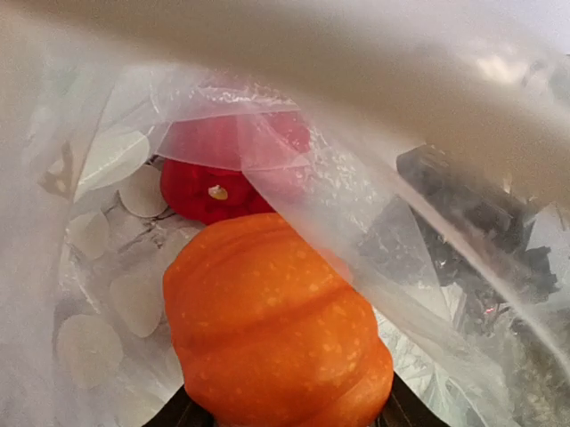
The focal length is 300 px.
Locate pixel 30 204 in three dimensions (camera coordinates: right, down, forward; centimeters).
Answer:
(-12.1, -0.7, 10.4)

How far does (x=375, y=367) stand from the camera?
65mm

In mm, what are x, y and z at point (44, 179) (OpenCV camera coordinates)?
(-119, -19, 110)

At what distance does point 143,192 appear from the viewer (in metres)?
0.145

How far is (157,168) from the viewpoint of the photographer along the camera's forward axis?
0.155m

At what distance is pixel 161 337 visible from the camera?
0.425 feet

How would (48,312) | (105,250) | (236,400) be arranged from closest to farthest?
(236,400)
(48,312)
(105,250)

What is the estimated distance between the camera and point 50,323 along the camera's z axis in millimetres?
97

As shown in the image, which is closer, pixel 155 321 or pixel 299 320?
pixel 299 320

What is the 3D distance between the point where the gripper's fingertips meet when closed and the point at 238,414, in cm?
4.0

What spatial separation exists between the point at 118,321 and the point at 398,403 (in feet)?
0.396

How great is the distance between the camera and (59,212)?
113mm

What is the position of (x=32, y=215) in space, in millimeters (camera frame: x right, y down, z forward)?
(-119, -2, 103)

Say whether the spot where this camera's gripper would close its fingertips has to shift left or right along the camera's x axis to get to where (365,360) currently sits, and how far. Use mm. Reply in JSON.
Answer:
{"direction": "right", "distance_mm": 17}

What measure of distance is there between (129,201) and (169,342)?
2.89 inches

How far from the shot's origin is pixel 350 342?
62mm

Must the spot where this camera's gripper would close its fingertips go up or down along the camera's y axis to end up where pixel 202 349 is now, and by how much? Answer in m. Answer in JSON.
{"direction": "up", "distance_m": 0.024}

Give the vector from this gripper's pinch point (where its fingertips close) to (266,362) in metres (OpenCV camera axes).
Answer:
(-0.006, -0.024, -0.036)

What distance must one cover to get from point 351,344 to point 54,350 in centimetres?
12.4

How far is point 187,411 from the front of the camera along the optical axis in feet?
0.206

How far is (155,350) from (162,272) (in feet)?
0.128

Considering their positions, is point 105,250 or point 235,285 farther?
point 105,250

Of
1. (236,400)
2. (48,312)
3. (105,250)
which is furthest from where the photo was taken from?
(105,250)

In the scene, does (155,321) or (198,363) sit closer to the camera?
(198,363)

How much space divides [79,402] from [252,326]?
0.356ft

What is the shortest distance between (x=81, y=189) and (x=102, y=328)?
0.067m

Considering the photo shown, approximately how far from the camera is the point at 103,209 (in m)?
0.129
